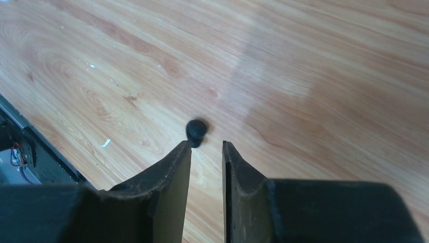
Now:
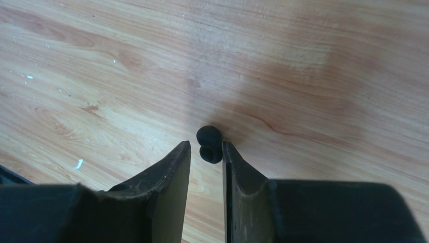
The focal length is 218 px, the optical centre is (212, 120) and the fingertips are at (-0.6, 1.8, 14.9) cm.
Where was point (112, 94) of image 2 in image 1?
[150, 90]
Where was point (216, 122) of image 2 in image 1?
[223, 126]
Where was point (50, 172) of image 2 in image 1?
[79, 146]
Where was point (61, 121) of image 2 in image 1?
[104, 105]
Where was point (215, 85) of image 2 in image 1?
[228, 97]
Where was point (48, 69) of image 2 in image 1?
[108, 63]
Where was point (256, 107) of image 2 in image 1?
[254, 119]
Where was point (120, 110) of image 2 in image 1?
[153, 104]
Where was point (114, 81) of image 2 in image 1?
[155, 80]
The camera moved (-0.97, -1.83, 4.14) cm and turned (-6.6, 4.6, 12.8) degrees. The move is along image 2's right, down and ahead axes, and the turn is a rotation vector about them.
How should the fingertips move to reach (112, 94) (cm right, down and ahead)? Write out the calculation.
Same point in image 1: (150, 90)
Lens distortion: small
Without the rotation = (150, 90) rotated by (6.6, -4.6, -12.8) degrees = (121, 80)
Shift in y = 80 - 94 = -14 px
Pixels from centre = 80 - 120 = -40 px
Depth = (focal length × move down - pixels from centre × move ahead) / shift = (218 × (-1.83) - (-40) × 4.14) / (-14) = (-398.94 - (-165.6)) / (-14) = -233.34 / (-14) = 16.7 cm
Right of the camera = (x - centre x) × depth / focal length = (112 - 212) × 16.7 / 218 = -7.7 cm
Down from the camera = (y - centre y) × depth / focal length = (94 - 120) × 16.7 / 218 = -2.0 cm
From the fingertips = (right, down, depth) - fingertips = (-7.7, -2.0, 16.7) - (-0.6, 1.8, 14.9) = (-7.1, -3.8, 1.8) cm
Between the fingers? no
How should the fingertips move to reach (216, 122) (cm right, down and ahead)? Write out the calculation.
Same point in image 1: (223, 126)
Lens distortion: small
Without the rotation = (223, 126) rotated by (6.6, -4.6, -12.8) degrees = (204, 100)
Shift in y = 100 - 122 = -22 px
Pixels from centre = 100 - 120 = -20 px
Depth = (focal length × move down - pixels from centre × move ahead) / shift = (218 × (-1.83) - (-20) × 4.14) / (-22) = (-398.94 - (-82.8)) / (-22) = -316.14 / (-22) = 14.4 cm
Right of the camera = (x - centre x) × depth / focal length = (216 - 212) × 14.4 / 218 = 0.3 cm
Down from the camera = (y - centre y) × depth / focal length = (122 - 120) × 14.4 / 218 = 0.1 cm
From the fingertips = (right, down, depth) - fingertips = (0.3, 0.1, 14.4) - (-0.6, 1.8, 14.9) = (0.9, -1.7, -0.5) cm
Between the fingers? maybe
